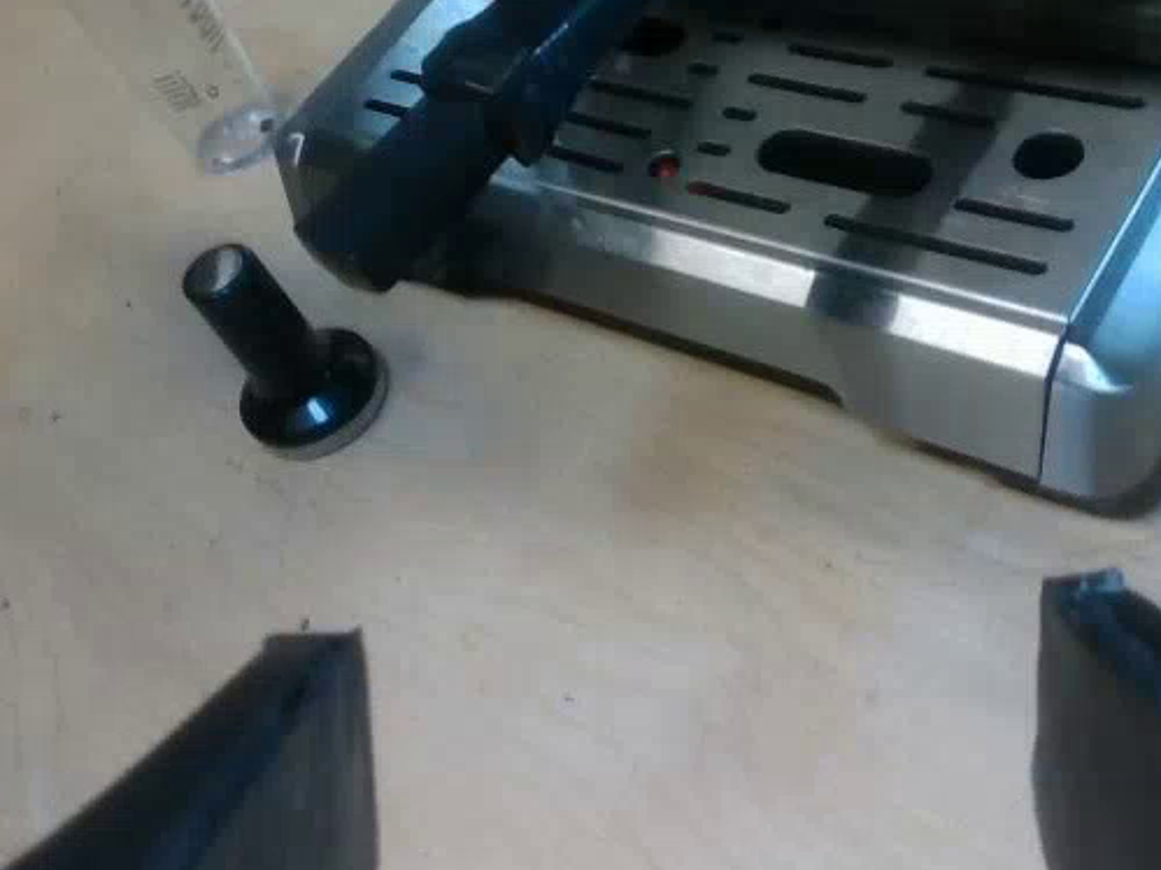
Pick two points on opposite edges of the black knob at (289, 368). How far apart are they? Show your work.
Actual size: about 7.8 cm
Edge pixels: (188, 267), (357, 436)
Apparent size = sqrt((357 - 188)^2 + (436 - 267)^2) = 239 px
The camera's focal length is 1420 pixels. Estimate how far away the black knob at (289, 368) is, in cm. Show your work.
Depth = focal length * actual size / apparent size = 1420 * 7.8 / 239 = 46.3 cm
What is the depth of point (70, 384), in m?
0.543
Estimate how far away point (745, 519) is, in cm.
41.9
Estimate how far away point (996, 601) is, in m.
0.381
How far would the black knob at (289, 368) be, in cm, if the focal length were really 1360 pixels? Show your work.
Depth = focal length * actual size / apparent size = 1360 * 7.8 / 239 = 44.4 cm
